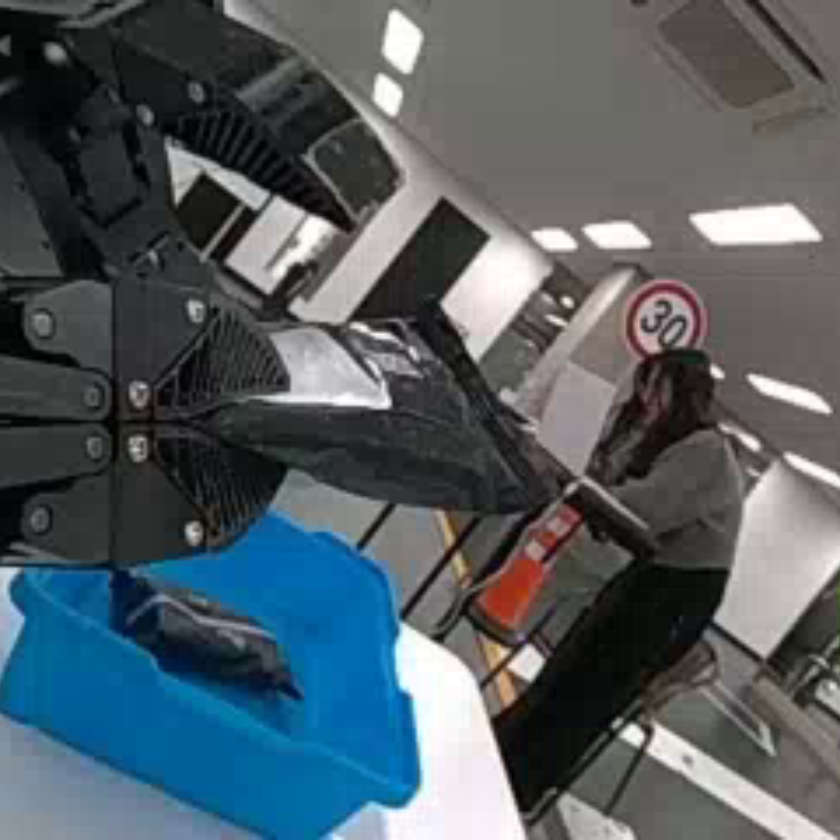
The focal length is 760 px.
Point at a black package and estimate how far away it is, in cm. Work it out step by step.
Pixel: (208, 642)
Edges: (113, 609), (289, 668)
Size in pixels = √((289 - 113)² + (668 - 609)²) = 186 px
True size ≈ 11.9 cm
Distance = focal length · true size / size in pixels = 760 · 11.9 / 186 = 48.6 cm
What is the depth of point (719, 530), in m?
2.09
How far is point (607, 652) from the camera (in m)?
2.11
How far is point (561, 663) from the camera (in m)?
2.16
